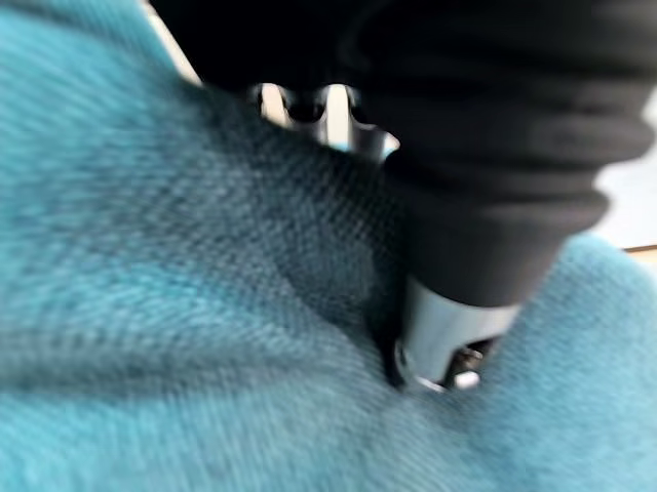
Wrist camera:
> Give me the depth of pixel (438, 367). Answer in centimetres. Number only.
7.8
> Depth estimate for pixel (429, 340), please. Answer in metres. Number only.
0.076
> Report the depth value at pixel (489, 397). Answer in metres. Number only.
0.089
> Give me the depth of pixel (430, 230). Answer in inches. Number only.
2.5
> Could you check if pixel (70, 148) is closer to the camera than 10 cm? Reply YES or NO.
YES
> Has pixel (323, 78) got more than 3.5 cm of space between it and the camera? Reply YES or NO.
YES
